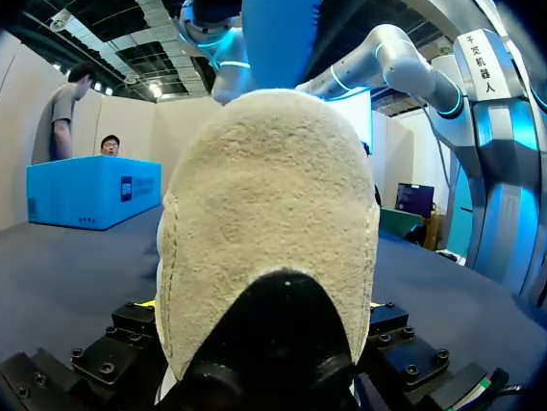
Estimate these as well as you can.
Straight-line distance, pixel column 129, row 157 to pixel column 222, row 258, in m? Format: JSON

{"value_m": 2.733}

distance from camera to pixel column 97, row 203, in m? Format: JSON

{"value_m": 0.268}

Figure out whether pixel column 129, row 157 or pixel column 100, row 294 is nearer the camera. Format: JSON

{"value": "pixel column 100, row 294"}

For this image, determine the depth of pixel column 411, row 212. Report lengths in m. Format: JSON

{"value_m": 2.092}

